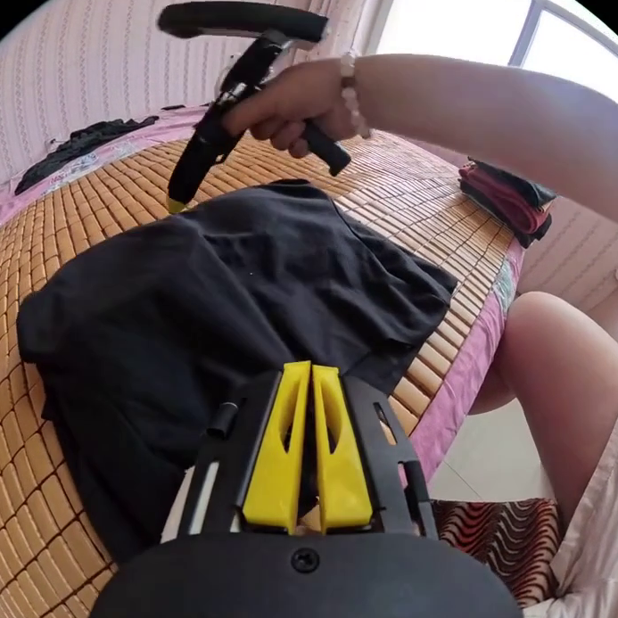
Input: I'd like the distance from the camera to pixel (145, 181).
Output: 49.6 cm.
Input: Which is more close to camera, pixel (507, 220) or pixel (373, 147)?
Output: Pixel (507, 220).
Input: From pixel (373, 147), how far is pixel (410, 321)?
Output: 98.3 cm.
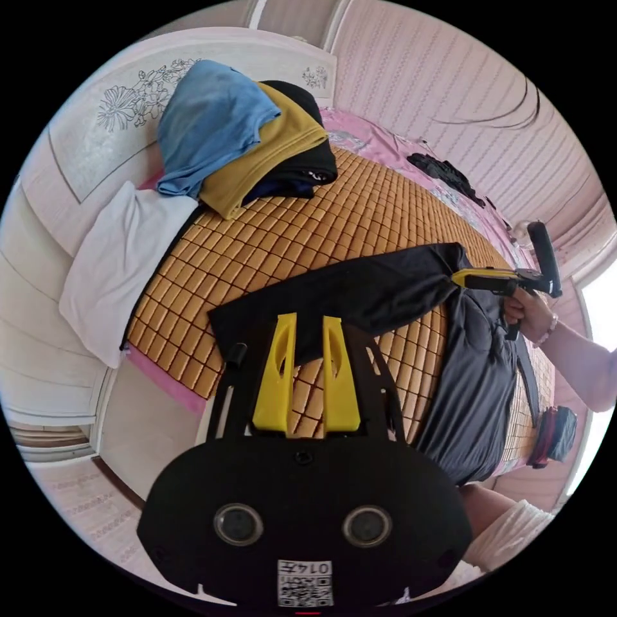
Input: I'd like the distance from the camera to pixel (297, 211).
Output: 42.5 cm.
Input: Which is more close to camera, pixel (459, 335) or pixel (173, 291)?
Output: Pixel (173, 291).
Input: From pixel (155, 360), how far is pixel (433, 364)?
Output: 57.3 cm.
